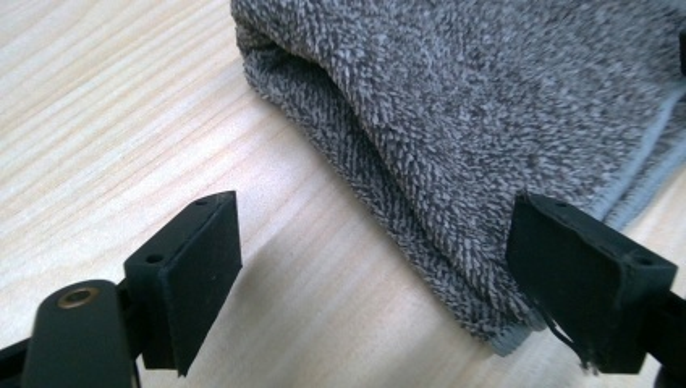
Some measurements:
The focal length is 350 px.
| depth of the spot at 190,264 | 0.068 meters |
| further back: the spot at 42,101 or the spot at 356,288 | The spot at 42,101 |
| the spot at 285,209 depth (from camera) | 0.117 meters |
| closest between the spot at 162,102 and the spot at 101,265 | The spot at 101,265 |
| the spot at 304,243 depth (from camera) | 0.113 meters |
